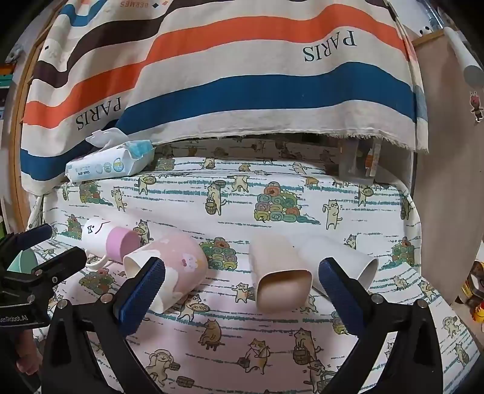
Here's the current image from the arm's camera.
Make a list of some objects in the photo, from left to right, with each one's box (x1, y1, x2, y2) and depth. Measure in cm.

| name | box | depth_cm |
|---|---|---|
| baby wipes pack | [65, 140, 155, 182] | 28.8 |
| white and pink mug | [81, 217, 140, 271] | 25.8 |
| white and pink mug | [123, 230, 208, 314] | 21.0 |
| beige cup | [249, 230, 312, 313] | 20.6 |
| white cup | [291, 235, 378, 296] | 17.7 |
| clear plastic container | [339, 138, 382, 186] | 26.9 |

